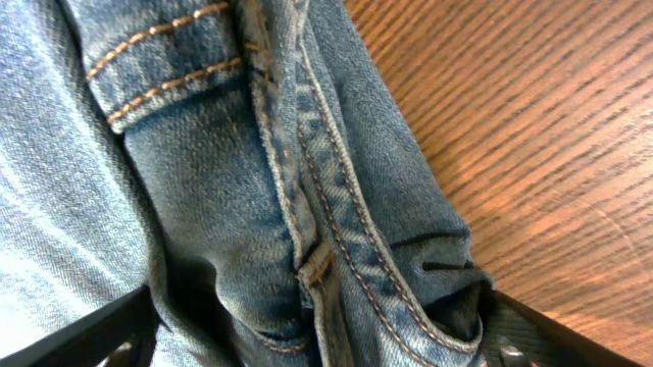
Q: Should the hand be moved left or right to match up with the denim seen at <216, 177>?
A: left
